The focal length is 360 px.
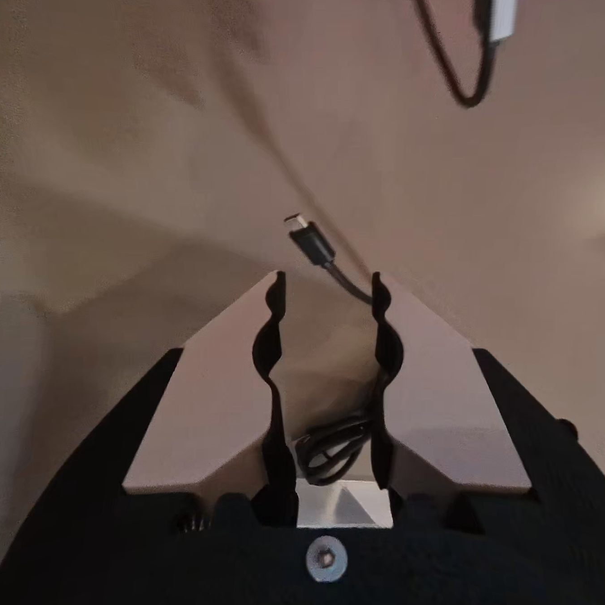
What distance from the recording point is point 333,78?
0.671 feet

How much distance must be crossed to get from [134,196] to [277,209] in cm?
7.1

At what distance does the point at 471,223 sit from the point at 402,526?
24.8 centimetres

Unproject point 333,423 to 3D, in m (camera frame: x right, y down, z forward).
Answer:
(0.022, 0.081, 0.239)

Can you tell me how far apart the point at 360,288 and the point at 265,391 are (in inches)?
6.42

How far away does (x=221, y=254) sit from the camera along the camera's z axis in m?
0.20

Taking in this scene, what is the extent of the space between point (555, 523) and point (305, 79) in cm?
21.7

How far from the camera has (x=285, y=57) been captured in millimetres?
194

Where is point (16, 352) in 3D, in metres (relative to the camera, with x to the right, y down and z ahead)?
(-0.130, 0.024, 0.178)

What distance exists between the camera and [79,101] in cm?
16.8

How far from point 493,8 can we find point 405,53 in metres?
0.14

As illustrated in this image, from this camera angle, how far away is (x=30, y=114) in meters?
0.16

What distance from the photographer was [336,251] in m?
0.23

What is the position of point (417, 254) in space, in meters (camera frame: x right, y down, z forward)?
(0.082, -0.033, 0.247)

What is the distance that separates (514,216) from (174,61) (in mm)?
249

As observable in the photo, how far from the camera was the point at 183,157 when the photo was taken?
0.19m

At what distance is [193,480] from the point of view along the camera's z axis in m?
0.07

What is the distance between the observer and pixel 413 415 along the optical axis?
74 mm
